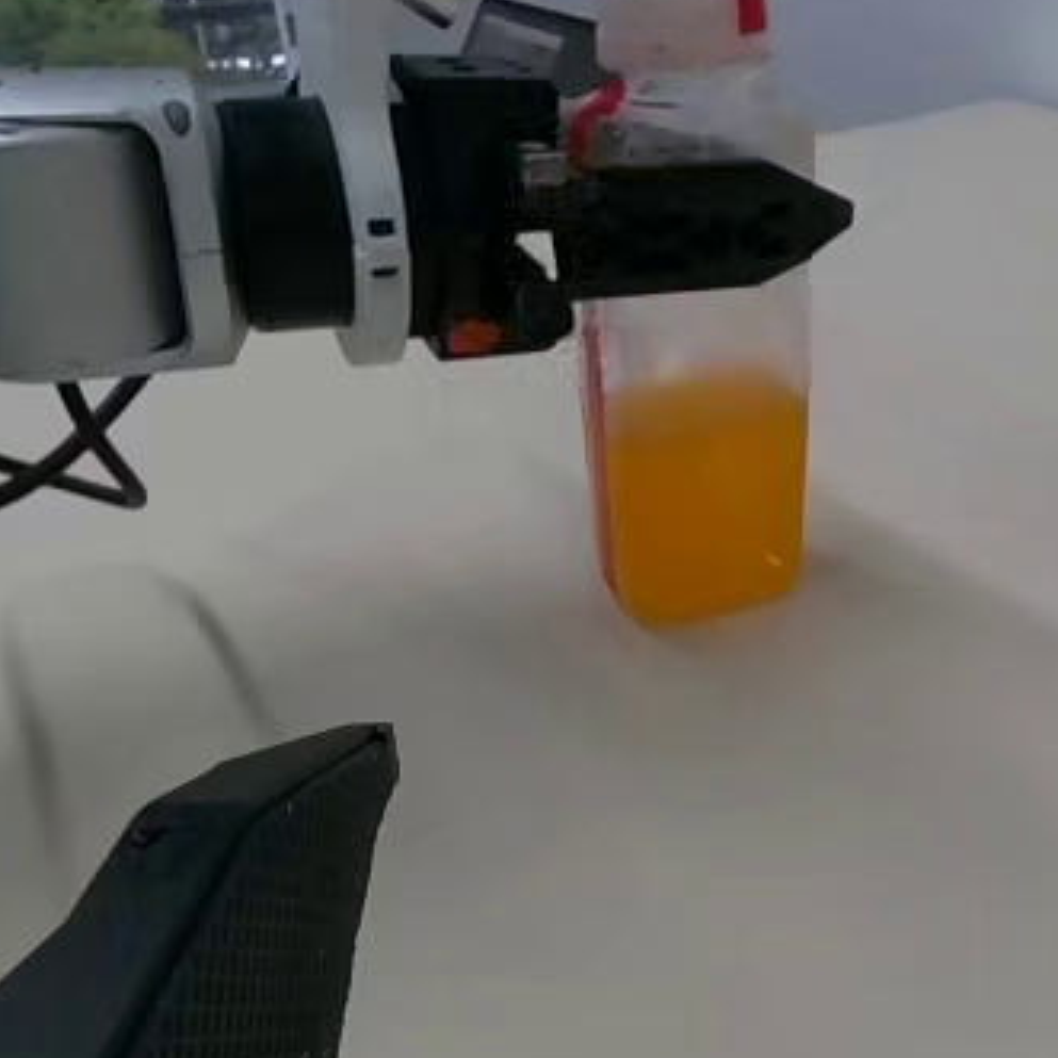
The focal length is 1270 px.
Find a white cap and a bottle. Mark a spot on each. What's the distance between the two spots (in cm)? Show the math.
White cap: at (663, 17), depth ≈ 26.2 cm
Bottle: at (692, 378), depth ≈ 31.3 cm
Gap across the image ≈ 6.6 cm
Depth gap = 31.3 − 26.2 = 5.1 cm
Distance = √(gap across the image² + depth gap²) = √(6.6² + 5.1²) = 8.3 cm
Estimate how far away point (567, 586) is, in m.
0.38
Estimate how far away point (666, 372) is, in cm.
30.8
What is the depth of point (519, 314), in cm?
29.7
